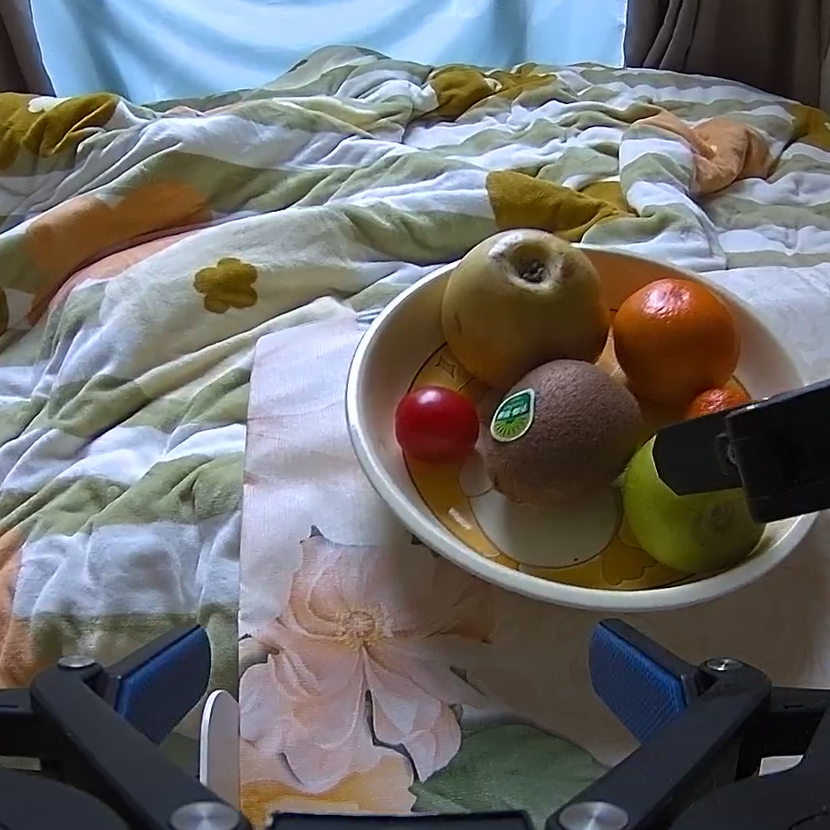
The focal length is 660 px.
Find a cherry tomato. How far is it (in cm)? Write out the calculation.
Pixel: (434, 423)
Edge pixels: (437, 387), (437, 462)
Size in the image = 462 - 387 = 75 px
True size: about 2.9 cm
Distance from the camera = focal length * true size / size in the image = 660 * 2.9 / 75 = 25.5 cm
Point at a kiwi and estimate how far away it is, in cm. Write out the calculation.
Pixel: (562, 431)
Edge pixels: (504, 399), (616, 476)
Size in the image = sqrt((616 - 504)^2 + (476 - 399)^2) = 136 px
True size: about 4.8 cm
Distance from the camera = focal length * true size / size in the image = 660 * 4.8 / 136 = 23.3 cm
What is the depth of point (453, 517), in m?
0.243
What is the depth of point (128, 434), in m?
0.558
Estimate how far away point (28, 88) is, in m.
1.001
